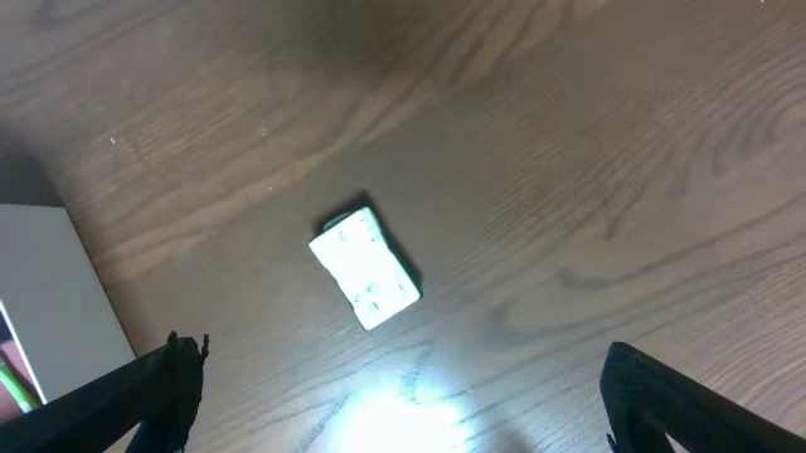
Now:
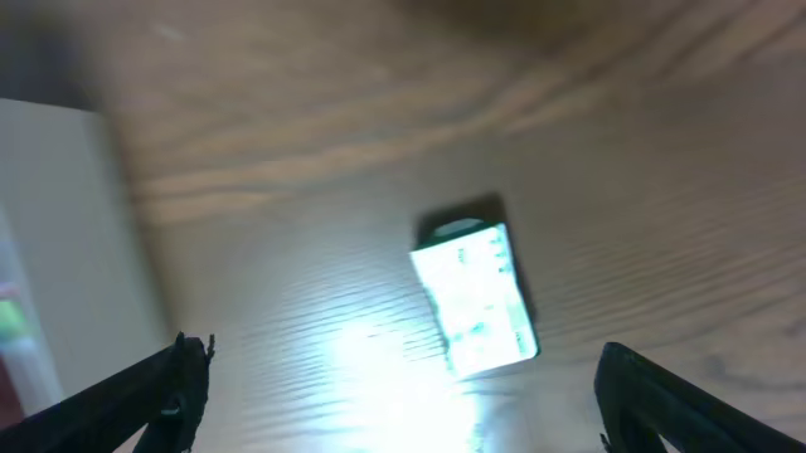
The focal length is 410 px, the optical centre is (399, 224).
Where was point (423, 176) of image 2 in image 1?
[310, 192]
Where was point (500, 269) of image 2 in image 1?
[372, 239]
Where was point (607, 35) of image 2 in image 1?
[408, 67]
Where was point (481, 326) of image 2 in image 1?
[372, 285]
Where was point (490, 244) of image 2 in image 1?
[360, 223]
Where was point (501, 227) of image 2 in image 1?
[366, 209]
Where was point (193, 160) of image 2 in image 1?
[143, 223]
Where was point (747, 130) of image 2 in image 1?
[522, 103]
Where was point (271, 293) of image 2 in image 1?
[219, 310]
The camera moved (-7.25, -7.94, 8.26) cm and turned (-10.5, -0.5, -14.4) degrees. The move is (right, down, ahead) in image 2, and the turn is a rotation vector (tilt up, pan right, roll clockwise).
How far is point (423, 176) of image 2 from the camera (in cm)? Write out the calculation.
In image 1: (310, 192)
Lens distortion: small
With the camera's turn undone = (310, 192) rotated by (10.5, 0.5, 14.4) degrees = (331, 94)
Disparity in x = 331 - 423 = -92 px
Pixels from centre = 331 - 399 = -68 px
Depth = (focal length * move right - pixels from centre * move ahead) / disparity = (410 * (-7.25) - (-68) * 8.26) / (-92) = (-2972.5 - (-561.68)) / (-92) = -2410.82 / (-92) = 26.2 cm
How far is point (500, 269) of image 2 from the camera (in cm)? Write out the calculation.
In image 1: (372, 239)
Lens distortion: small
With the camera's turn undone = (372, 239) rotated by (10.5, 0.5, 14.4) degrees = (382, 157)
Disparity in x = 382 - 500 = -118 px
Pixels from centre = 382 - 399 = -17 px
Depth = (focal length * move right - pixels from centre * move ahead) / disparity = (410 * (-7.25) - (-17) * 8.26) / (-118) = (-2972.5 - (-140.42)) / (-118) = -2832.08 / (-118) = 24.0 cm
